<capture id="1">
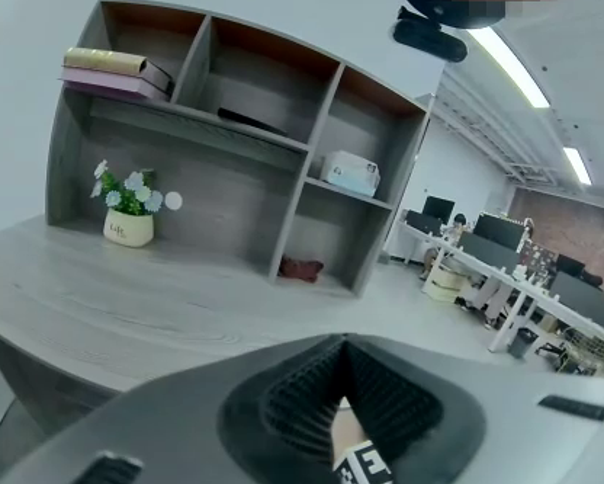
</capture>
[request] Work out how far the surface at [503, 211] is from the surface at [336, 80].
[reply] 557.1 cm.
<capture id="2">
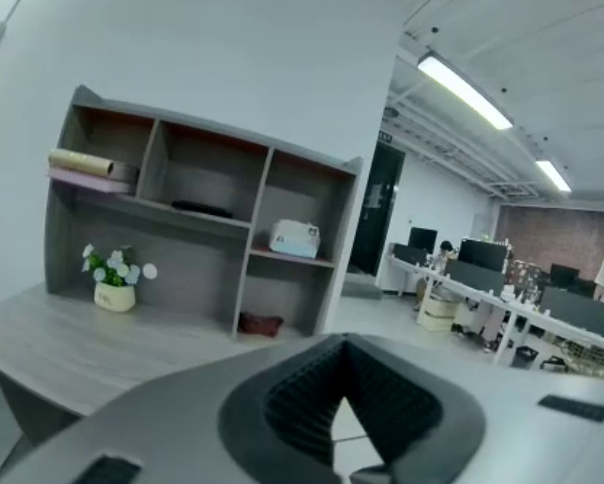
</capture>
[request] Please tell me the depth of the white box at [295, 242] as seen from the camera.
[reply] 61.1 cm.
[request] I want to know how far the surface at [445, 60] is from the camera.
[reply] 104.4 cm.
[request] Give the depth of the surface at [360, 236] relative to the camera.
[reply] 395.5 cm.
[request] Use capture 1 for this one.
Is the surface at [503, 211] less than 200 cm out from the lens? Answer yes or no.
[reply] No.
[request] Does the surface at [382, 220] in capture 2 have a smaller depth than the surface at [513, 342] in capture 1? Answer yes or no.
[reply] No.
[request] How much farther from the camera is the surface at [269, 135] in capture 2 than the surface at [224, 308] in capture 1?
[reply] 23.2 cm.
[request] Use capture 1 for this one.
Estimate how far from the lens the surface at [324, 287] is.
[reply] 59.0 cm.
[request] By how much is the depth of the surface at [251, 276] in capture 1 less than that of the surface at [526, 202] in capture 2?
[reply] 263.3 cm.
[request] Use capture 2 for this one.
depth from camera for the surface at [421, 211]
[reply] 355.1 cm.
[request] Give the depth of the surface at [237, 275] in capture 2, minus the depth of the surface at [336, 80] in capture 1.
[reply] 29.2 cm.
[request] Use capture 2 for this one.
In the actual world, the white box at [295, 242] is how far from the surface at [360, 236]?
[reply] 352.6 cm.
